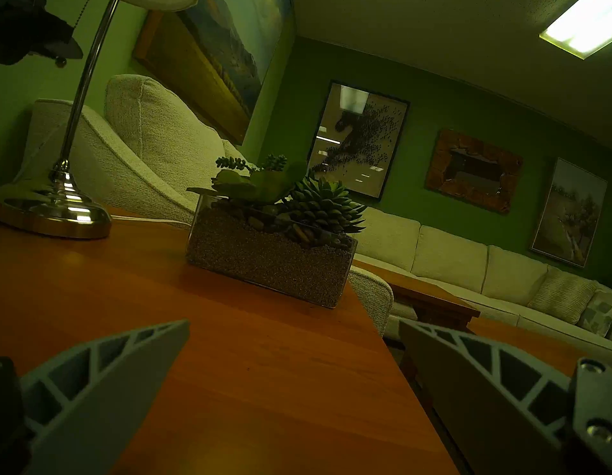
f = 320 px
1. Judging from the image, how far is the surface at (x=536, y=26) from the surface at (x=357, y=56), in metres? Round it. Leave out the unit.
1.59
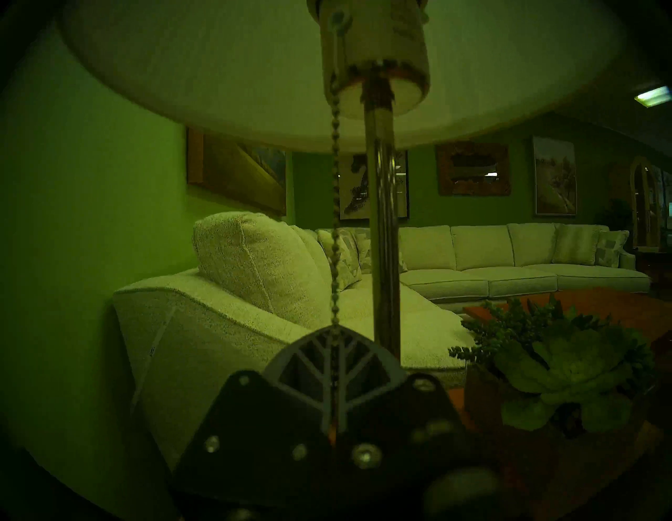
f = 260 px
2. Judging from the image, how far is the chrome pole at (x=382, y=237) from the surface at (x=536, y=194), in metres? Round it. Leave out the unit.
3.68
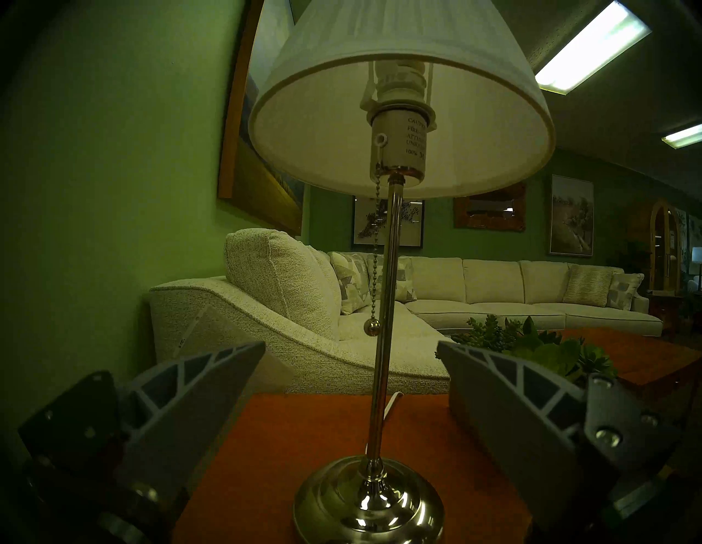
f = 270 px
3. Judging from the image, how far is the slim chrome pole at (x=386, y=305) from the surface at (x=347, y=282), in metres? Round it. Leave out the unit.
1.65
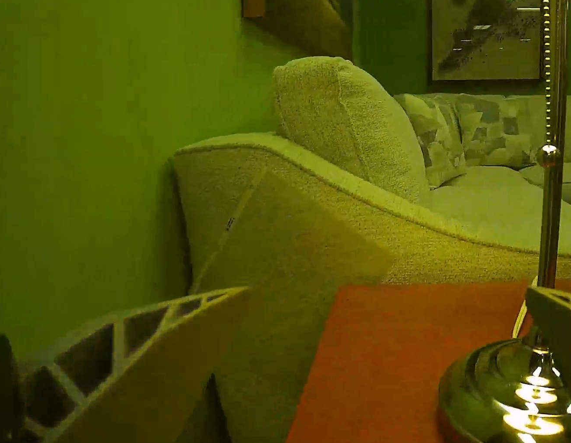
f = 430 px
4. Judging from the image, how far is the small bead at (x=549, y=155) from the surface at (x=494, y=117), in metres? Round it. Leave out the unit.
2.25
